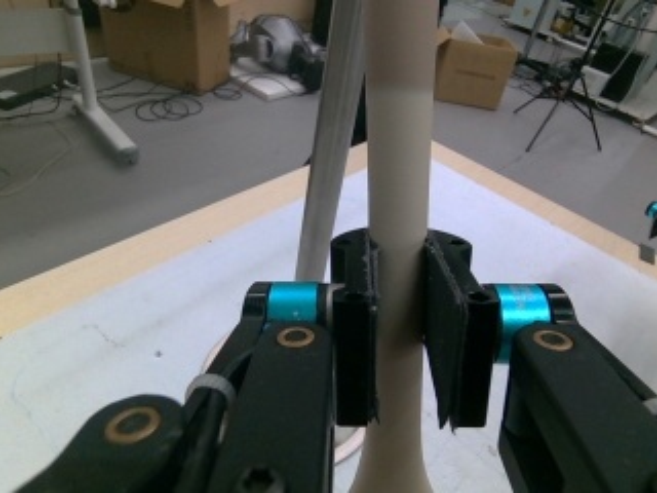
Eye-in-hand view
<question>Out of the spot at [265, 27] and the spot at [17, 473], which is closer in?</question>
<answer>The spot at [17, 473], it seems.</answer>
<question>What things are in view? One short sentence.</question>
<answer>A black gripper with blue parts holds a pale upright pole-like object over a white table, with cardboard boxes, cables and a tripod behind.</answer>
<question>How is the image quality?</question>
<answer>Slightly soft and grainy</answer>
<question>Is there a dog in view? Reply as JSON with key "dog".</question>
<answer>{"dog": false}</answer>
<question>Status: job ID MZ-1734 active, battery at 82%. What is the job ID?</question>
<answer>MZ-1734</answer>
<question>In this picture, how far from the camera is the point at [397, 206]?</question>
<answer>I'd say 97 mm.</answer>
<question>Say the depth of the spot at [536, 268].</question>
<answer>543 mm.</answer>
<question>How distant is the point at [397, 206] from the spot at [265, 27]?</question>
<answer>Looks like 2658 mm.</answer>
